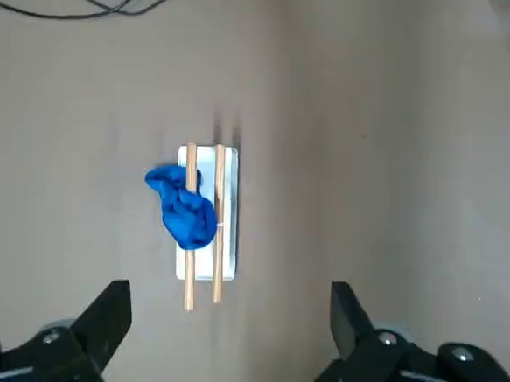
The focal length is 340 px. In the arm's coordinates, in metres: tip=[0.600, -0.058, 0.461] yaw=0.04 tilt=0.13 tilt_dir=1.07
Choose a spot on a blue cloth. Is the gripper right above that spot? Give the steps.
Blue cloth: pixel (188, 213)
Going straight down, the gripper lands at: (234, 200)
Offset right in the picture ≈ -0.062 m
Offset up in the picture ≈ -0.005 m
Picture right, in the arm's axes = (cos(yaw), sin(yaw)) = (cos(0.04), sin(0.04)) = (0.999, 0.040)
Picture up, in the arm's axes = (-sin(yaw), cos(yaw)) = (-0.040, 0.999)
Move = offset right × picture right + offset up × picture up = -0.062 × (0.999, 0.040) + (-0.005) × (-0.040, 0.999) = (-0.062, -0.007) m
Target = tip + move = (0.600, -0.058) + (-0.062, -0.007) = (0.538, -0.065) m
Length of the move = √((-0.062)² + (-0.007)²) = 0.062 m
Lined up (within 0.02 m)? 0.062 ≥ 0.02, so no
